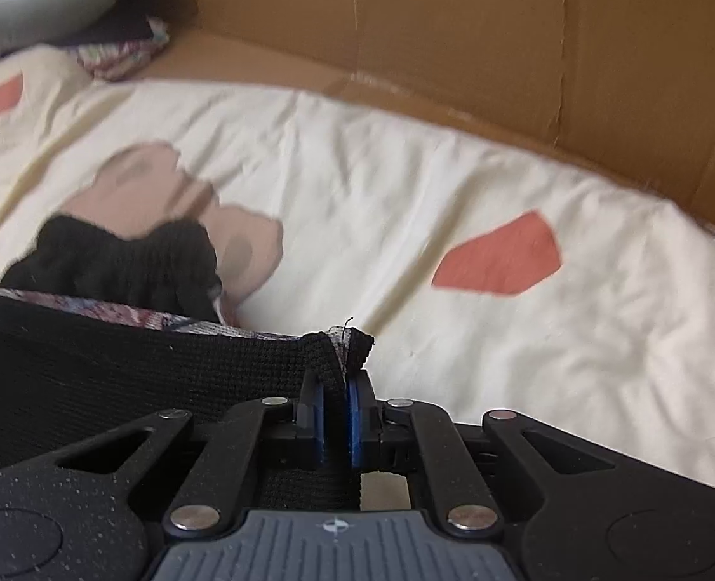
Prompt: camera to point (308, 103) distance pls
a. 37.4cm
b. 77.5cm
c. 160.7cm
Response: a

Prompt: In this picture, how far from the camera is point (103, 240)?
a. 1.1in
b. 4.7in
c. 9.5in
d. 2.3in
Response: c

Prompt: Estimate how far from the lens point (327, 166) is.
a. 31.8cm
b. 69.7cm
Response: a

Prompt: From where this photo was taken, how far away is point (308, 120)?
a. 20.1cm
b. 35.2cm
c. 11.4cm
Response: b

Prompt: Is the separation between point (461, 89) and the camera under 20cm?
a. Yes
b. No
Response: b

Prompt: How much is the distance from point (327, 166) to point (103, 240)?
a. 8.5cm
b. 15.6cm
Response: b

